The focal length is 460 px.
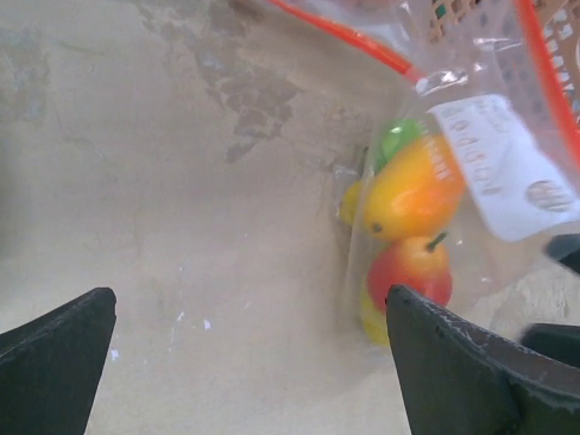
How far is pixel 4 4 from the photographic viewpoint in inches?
13.67

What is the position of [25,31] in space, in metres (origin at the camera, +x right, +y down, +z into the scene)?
(-0.206, -0.145, 0.350)

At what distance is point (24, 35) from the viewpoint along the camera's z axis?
349 mm

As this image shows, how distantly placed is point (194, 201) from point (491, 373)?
32.3cm

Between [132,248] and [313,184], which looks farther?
[313,184]

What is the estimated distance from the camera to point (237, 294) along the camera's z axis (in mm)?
378

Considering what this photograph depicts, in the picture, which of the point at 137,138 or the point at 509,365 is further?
the point at 137,138

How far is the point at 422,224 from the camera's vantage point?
13.55 inches

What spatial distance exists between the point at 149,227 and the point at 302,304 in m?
0.146

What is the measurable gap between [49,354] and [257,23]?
425mm

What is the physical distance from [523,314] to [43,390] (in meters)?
0.549

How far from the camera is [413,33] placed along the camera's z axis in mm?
445

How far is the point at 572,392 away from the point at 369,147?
43.6 cm

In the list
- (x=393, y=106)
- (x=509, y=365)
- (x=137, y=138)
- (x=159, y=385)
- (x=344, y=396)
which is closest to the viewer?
(x=509, y=365)

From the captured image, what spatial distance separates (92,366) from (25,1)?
34.8 centimetres

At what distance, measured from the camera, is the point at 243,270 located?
1.267 feet

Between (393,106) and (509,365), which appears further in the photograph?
(393,106)

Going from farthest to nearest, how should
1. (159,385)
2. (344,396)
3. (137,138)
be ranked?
(344,396) > (137,138) > (159,385)

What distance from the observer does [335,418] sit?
392 mm

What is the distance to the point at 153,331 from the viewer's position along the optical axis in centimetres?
34.0

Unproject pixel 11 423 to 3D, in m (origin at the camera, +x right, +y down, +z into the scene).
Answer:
(-0.054, 0.040, 0.087)

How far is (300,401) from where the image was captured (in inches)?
14.99

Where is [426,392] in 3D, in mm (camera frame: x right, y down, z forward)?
(33, 43, 114)
